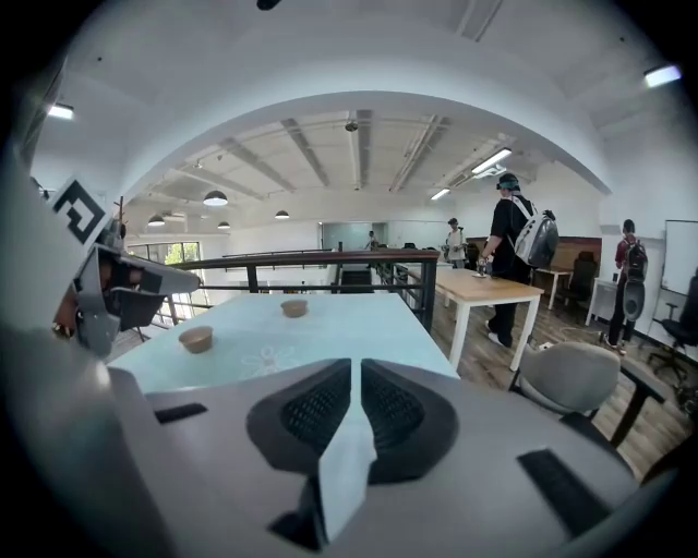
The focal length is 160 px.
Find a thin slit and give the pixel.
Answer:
[357,368]

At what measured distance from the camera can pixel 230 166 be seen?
3351 mm

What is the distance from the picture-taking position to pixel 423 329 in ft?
1.69

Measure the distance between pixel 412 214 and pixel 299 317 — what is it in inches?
233.46

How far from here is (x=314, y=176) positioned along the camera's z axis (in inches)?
196.19

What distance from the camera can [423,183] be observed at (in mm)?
5105

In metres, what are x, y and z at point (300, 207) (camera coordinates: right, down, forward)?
(-2.042, -2.734, 5.743)

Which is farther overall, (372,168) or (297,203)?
(297,203)

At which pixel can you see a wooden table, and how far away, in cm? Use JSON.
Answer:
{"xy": [484, 287], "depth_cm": 104.9}

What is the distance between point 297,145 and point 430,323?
448.6 cm

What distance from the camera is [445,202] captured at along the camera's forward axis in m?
5.30

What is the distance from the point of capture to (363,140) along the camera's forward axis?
3.15 m

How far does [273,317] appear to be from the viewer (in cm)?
62.4

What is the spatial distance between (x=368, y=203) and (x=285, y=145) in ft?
10.78

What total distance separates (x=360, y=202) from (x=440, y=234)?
3130 millimetres

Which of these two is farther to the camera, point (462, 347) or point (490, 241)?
point (462, 347)

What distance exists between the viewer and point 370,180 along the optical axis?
5.37 meters

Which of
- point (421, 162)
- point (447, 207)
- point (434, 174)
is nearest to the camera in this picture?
point (421, 162)

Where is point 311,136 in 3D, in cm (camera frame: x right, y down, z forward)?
(-101.8, -337.5, 308.3)
